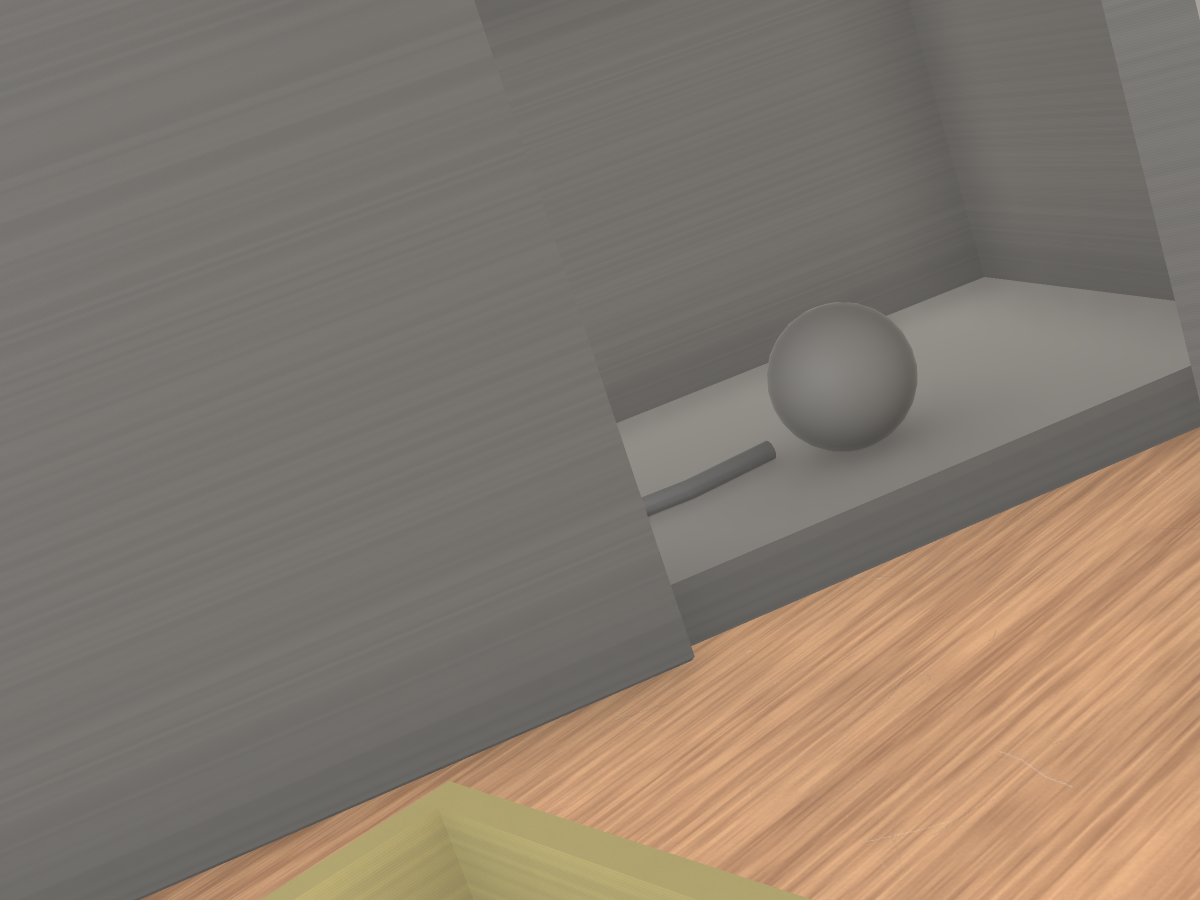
Please tell me whether the point at column 1043, row 167 or the ball seen at column 842, row 376 is farther from the camera.

Probably the point at column 1043, row 167.

Tell me the distance from the viewpoint to the point at column 716, row 894.

Somewhere near 10 inches.

distance camera the point at column 1151, row 828

The depth is 12 inches.

What distance is the point at column 222, row 364 from the camera at?

Close to 15 inches.

Is the point at column 519, row 617 located more distant from the camera compared to the point at column 644, row 21? Return a boolean.

False

